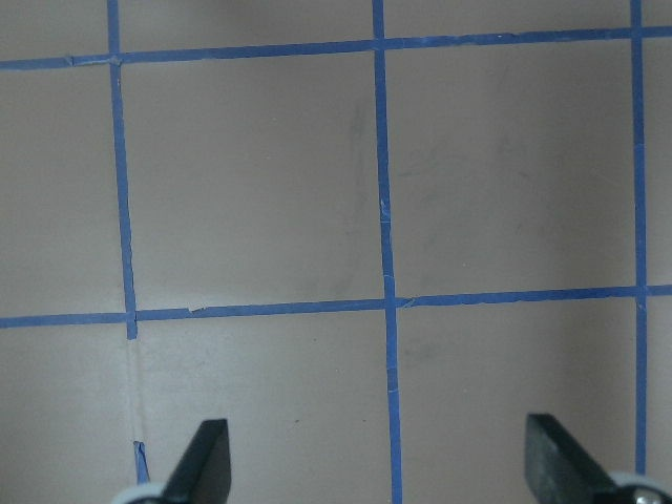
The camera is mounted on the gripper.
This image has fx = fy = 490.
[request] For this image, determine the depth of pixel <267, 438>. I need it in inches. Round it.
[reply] Roughly 19 inches
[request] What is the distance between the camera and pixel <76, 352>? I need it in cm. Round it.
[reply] Roughly 47 centimetres
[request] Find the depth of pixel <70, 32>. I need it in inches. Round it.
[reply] Roughly 18 inches
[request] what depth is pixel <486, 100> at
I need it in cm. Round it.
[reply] Roughly 45 centimetres
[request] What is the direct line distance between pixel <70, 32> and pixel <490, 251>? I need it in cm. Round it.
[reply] Roughly 44 centimetres
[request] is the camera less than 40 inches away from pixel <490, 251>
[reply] Yes
